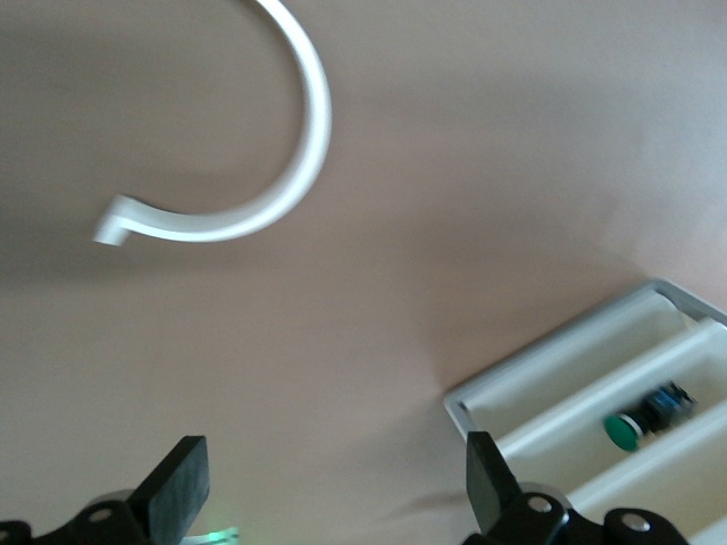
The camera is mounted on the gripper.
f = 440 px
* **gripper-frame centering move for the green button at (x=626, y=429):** Right 267 mm / down 112 mm.
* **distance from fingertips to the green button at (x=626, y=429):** 389 mm.
